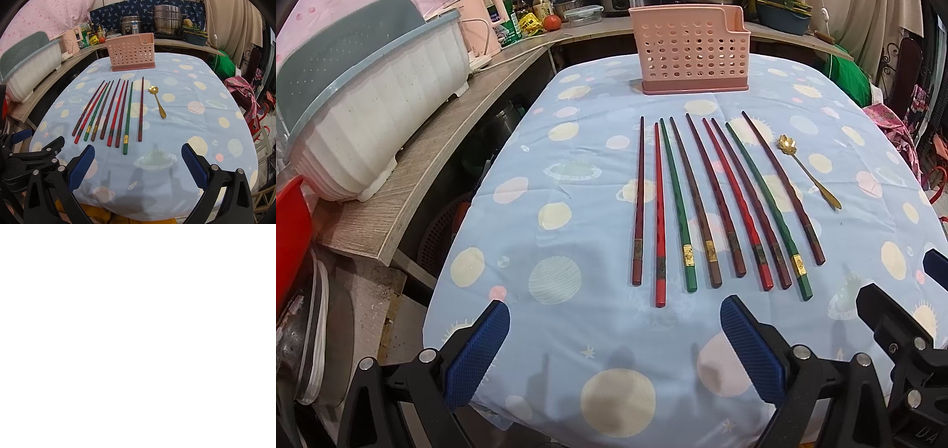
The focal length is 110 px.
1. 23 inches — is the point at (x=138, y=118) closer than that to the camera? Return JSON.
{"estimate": true}
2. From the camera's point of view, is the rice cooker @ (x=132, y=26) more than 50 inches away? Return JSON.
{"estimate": false}
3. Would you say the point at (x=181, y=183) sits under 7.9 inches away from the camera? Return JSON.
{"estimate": true}
